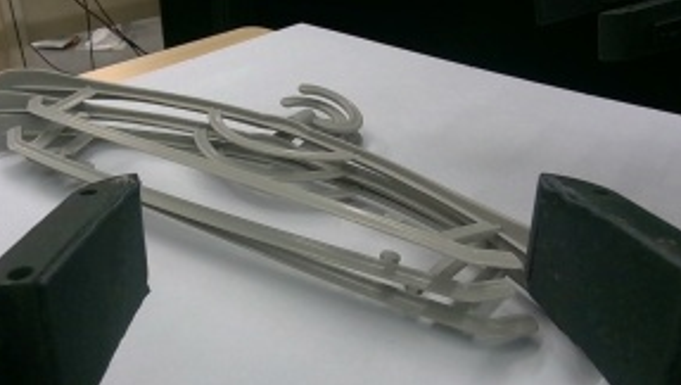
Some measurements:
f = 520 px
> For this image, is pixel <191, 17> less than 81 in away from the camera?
Yes.
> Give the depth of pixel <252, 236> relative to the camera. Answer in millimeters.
Maybe 287 mm.
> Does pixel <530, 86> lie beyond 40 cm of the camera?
Yes.
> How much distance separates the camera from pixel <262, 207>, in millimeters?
It's about 343 mm away.
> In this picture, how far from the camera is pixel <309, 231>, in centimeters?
That's 32.7 cm.
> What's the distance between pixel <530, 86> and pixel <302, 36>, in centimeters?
They're about 27.6 cm apart.
